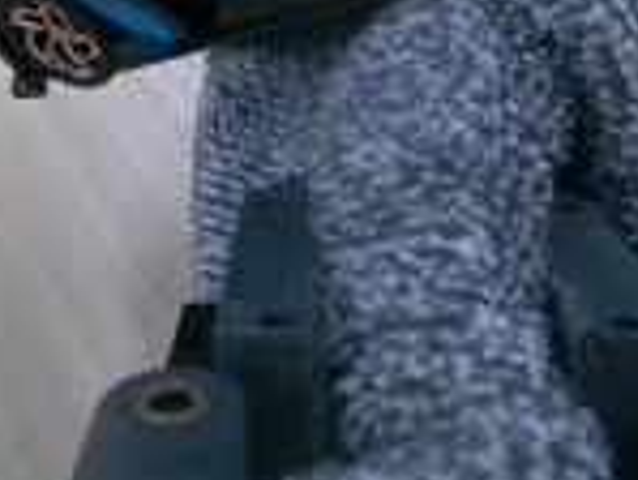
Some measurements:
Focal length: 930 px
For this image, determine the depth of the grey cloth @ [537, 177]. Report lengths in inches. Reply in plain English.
Approximately 3.4 inches.
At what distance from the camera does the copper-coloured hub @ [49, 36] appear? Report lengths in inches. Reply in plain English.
The copper-coloured hub @ [49, 36] sits about 5.9 inches away.
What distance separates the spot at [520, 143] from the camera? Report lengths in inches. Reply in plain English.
It's roughly 3.3 inches from the lens.
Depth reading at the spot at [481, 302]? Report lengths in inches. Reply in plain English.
Depth: 3.0 inches.
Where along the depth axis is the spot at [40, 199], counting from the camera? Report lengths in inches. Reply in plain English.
9.1 inches.
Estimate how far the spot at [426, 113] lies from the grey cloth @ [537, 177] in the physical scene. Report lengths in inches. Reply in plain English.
Roughly 0.5 inches in a straight line.
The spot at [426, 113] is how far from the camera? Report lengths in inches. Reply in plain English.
Roughly 3.3 inches.
